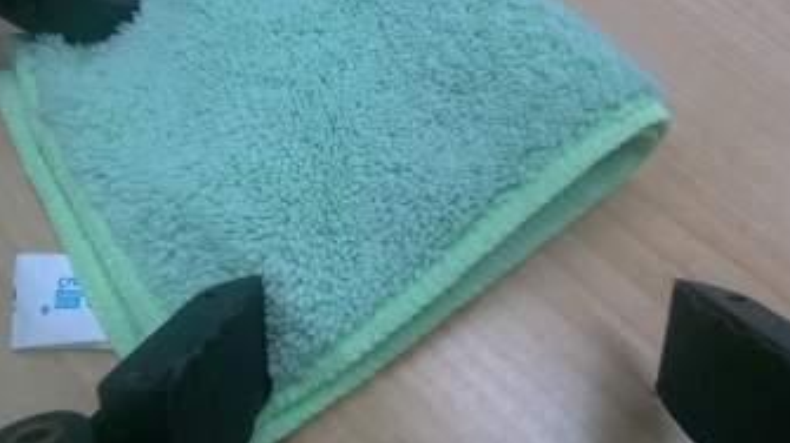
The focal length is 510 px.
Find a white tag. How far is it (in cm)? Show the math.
Position in the image: (53, 302)
Edge pixels: (60, 255), (60, 347)
Apparent size = 347 − 255 = 92 px
Real size ≈ 1.9 cm
Distance from the camera = focal length × real size / apparent size = 510 × 1.9 / 92 = 10.5 cm
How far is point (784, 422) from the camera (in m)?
0.07
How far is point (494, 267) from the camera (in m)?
0.11
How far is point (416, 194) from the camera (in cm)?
9.5
